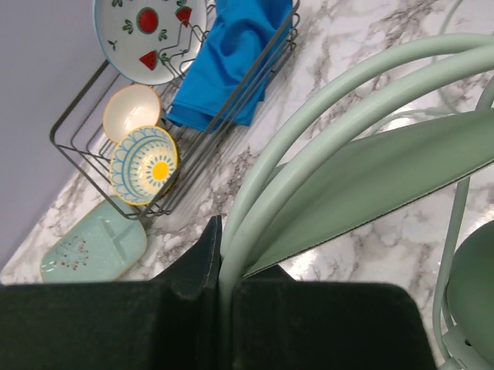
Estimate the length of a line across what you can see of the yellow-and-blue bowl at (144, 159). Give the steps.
Real size ≈ 12.3 cm
Edges: (116, 194), (168, 132)
Size in pixels = √((168 − 116)² + (194 − 132)²) = 81 px
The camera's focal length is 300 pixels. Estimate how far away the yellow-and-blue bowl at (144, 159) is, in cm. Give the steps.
Distance = focal length × real size ÷ size in pixels = 300 × 12.3 ÷ 81 = 45.6 cm
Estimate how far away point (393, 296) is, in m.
0.035
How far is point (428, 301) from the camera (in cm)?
39.1
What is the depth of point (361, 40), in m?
0.501
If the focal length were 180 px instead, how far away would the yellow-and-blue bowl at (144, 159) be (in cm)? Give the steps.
Distance = focal length × real size ÷ size in pixels = 180 × 12.3 ÷ 81 = 27.3 cm
